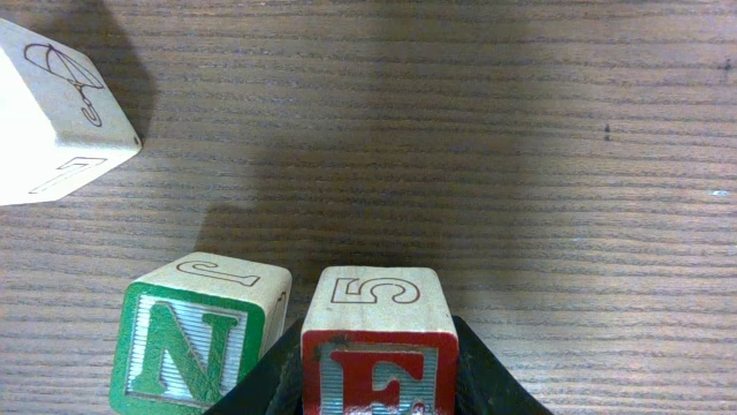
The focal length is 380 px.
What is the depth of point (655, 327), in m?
0.112
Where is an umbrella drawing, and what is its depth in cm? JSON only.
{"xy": [42, 55], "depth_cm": 8.1}
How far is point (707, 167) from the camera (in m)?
0.107
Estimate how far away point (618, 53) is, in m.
0.104
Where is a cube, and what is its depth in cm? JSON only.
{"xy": [203, 306], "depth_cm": 7.6}
